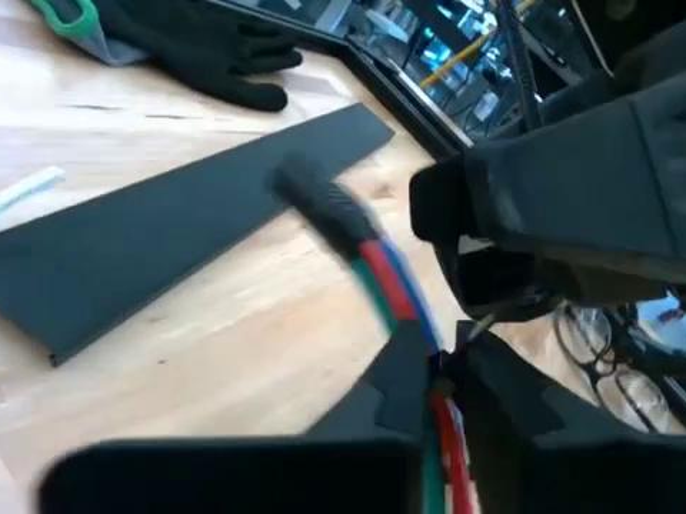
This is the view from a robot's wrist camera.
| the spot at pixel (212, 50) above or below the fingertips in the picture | above |
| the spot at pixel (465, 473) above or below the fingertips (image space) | below |
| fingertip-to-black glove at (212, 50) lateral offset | 15 cm left |
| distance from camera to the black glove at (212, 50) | 34 cm |
